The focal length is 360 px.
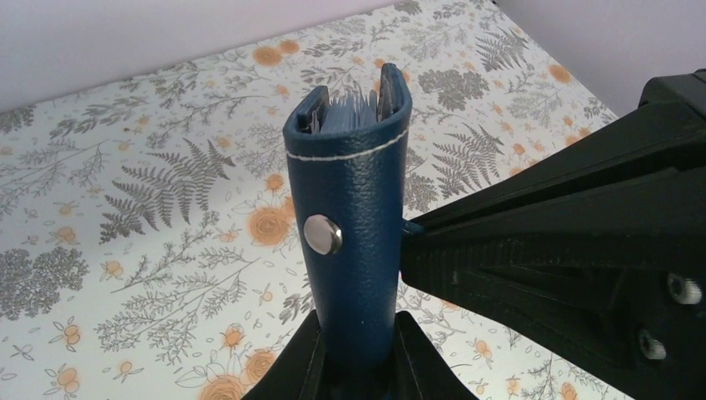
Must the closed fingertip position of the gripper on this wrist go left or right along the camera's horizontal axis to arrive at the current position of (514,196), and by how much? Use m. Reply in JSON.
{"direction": "right", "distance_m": 0.041}

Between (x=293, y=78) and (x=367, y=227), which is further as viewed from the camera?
(x=293, y=78)

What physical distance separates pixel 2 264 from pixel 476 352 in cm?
46.7

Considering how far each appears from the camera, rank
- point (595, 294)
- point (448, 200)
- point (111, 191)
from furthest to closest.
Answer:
point (448, 200)
point (111, 191)
point (595, 294)

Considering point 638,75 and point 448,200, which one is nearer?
point 448,200

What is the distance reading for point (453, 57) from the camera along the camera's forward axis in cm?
61.7

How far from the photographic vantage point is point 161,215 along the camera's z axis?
0.377 meters

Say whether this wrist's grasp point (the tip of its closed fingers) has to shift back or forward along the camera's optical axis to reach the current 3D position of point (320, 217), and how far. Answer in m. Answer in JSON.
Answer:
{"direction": "back", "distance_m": 0.037}

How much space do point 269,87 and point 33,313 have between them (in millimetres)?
351

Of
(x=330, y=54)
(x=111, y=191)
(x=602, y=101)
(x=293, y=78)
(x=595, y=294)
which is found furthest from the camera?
(x=602, y=101)

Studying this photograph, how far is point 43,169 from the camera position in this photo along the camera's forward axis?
37.1cm

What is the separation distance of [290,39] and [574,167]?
0.532m

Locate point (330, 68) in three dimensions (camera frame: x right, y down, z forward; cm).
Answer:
(-3.6, -19.3, 53.4)

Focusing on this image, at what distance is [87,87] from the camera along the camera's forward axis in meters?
0.430

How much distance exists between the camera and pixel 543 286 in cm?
10.4

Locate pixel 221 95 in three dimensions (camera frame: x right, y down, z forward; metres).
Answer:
(-0.173, -0.135, 0.467)

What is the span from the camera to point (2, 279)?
318 millimetres

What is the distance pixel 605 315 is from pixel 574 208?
3.8cm

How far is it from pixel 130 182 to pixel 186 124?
96 mm

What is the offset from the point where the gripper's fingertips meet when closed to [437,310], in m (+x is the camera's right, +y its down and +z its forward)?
(0.090, 0.089, 0.303)

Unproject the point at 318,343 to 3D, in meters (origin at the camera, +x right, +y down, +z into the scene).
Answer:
(-0.007, 0.028, 0.070)

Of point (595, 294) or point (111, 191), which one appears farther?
point (111, 191)

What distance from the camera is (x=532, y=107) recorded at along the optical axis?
1.975 ft

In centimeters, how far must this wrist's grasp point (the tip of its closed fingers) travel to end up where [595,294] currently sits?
6.4

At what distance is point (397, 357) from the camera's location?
0.071 meters

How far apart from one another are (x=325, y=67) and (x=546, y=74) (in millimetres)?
416

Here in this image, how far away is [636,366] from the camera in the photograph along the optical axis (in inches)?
3.49
